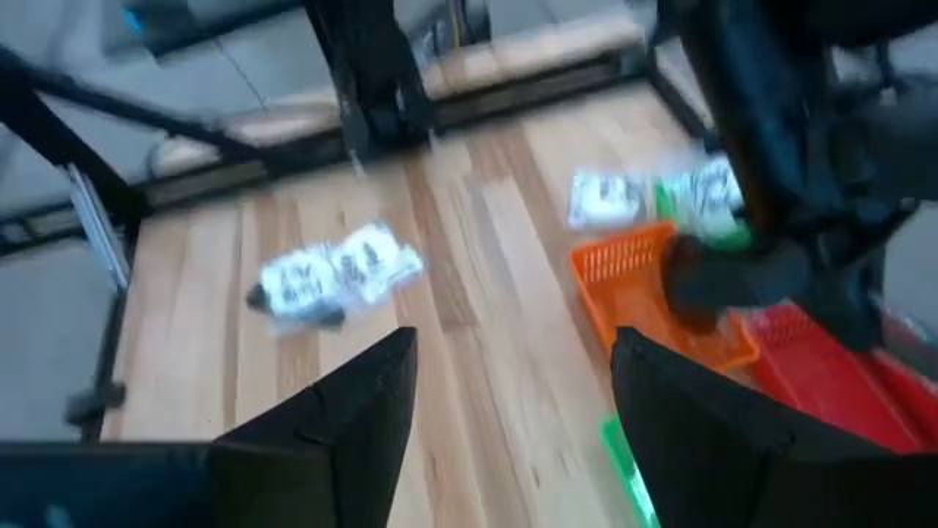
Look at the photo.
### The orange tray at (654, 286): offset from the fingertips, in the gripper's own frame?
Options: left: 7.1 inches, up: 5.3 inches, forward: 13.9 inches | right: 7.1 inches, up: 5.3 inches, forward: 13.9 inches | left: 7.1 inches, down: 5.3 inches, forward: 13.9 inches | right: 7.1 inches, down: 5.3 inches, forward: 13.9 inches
right: 7.1 inches, down: 5.3 inches, forward: 13.9 inches

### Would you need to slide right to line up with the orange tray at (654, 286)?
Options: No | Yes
Yes

